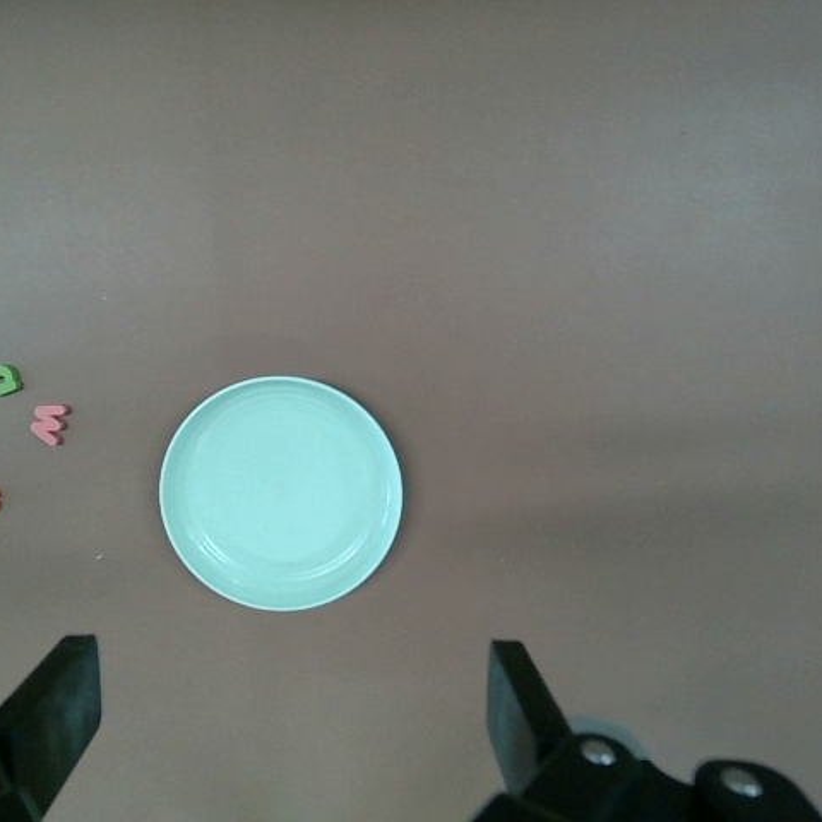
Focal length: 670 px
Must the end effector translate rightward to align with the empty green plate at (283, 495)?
no

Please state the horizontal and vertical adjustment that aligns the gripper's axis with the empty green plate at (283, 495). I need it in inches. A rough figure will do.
1 to the left, 2 down

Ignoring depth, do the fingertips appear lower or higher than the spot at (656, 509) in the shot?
lower

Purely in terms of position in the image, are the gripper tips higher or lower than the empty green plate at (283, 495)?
lower

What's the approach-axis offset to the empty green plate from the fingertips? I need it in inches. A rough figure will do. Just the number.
16

